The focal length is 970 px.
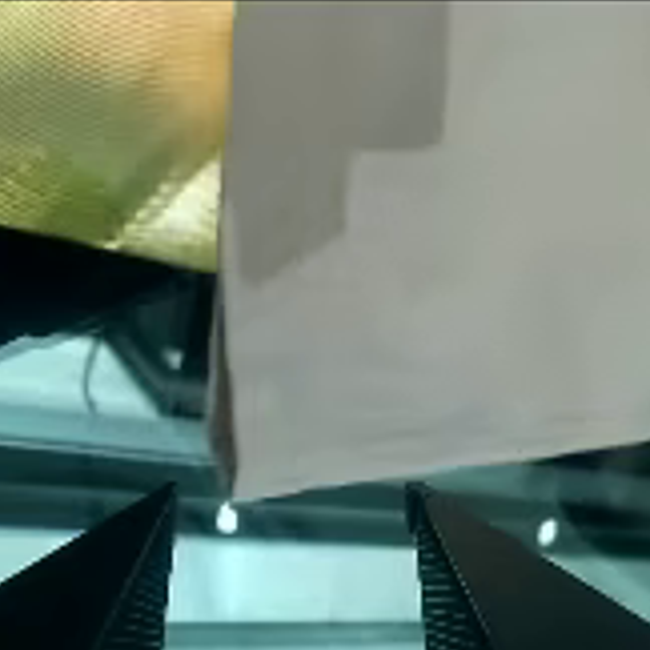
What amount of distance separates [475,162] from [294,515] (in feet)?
0.37

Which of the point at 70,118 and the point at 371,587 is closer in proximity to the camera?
the point at 70,118

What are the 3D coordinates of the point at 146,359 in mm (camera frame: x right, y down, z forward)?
(-46, 9, 246)

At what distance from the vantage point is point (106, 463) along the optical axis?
0.817ft

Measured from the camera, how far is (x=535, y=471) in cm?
32.7

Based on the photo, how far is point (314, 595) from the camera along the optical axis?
295 millimetres

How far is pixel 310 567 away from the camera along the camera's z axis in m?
0.29

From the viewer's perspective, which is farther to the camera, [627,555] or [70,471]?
[627,555]

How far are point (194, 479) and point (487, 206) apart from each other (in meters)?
0.11

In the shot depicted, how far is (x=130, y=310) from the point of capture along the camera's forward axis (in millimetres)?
241

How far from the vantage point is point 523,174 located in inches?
10.06

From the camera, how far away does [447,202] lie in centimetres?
24.9

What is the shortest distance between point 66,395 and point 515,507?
0.536 feet

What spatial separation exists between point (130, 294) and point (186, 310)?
0.02m

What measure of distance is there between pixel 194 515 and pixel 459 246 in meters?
0.10

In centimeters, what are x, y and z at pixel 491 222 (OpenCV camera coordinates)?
(4.3, -2.7, 25.7)

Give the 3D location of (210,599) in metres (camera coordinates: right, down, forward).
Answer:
(-0.033, 0.080, 0.277)

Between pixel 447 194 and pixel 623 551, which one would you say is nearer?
pixel 447 194

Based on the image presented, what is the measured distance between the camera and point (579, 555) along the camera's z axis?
1.155 ft

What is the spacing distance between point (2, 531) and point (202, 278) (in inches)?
3.26

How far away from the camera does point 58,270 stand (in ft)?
0.75
